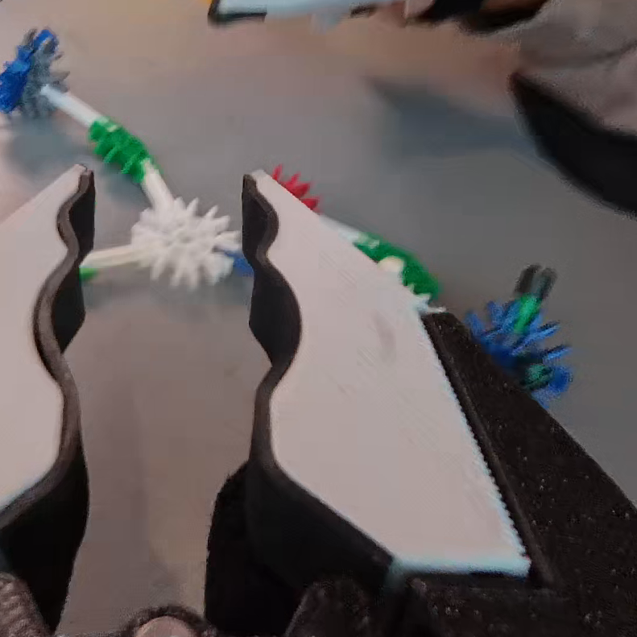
Estimate the distance between the camera and the spot at [198, 134]. Answer: around 27.1 centimetres
Distance, the model at [183, 239] to the table at [325, 109]? Answer: around 12.1 centimetres
Is the gap between the camera and the spot at [403, 138] smaller than 20 centimetres? Write 1 for yes and 0 for no. Answer: 0
How far apart are the spot at [328, 200] and the spot at [526, 255] in real space, point to point? Answer: around 8.4 centimetres
Which one is more in the foreground, the table at [325, 109] or the model at [183, 239]? Answer: the model
Tell me how far it is between the spot at [403, 138] and the spot at [418, 241]. Answer: around 6.5 centimetres
Give me the depth of the spot at [328, 200]. Answer: around 27.4 centimetres
Between the spot at [482, 262] and the spot at [198, 134], how far is it? Answer: around 12.9 centimetres
